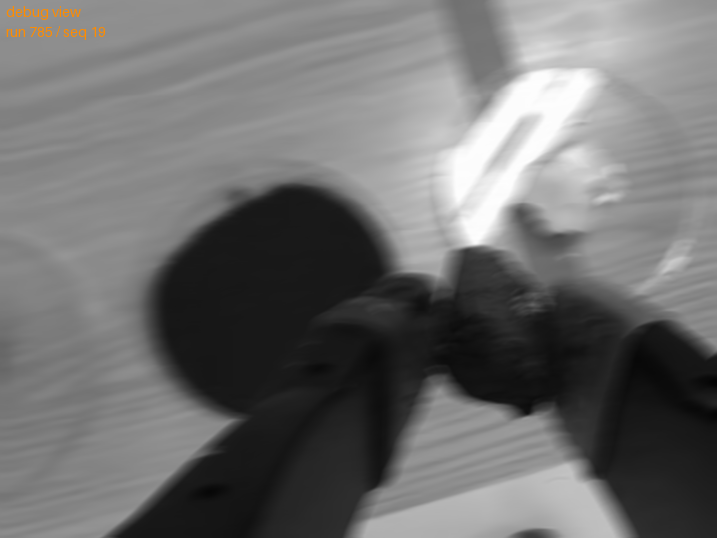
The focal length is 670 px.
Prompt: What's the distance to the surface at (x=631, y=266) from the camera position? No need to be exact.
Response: about 23 centimeters

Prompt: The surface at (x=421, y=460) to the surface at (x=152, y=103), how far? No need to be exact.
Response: about 16 centimeters

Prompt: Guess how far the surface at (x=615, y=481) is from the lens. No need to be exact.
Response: about 11 centimeters

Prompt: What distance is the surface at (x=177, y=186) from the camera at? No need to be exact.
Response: about 24 centimeters

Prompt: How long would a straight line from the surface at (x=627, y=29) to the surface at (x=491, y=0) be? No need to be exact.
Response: about 5 centimeters

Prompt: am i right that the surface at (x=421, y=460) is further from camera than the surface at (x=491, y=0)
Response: no

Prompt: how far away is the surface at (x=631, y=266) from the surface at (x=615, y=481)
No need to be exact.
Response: about 13 centimeters

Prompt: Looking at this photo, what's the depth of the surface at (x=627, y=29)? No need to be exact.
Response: about 25 centimeters

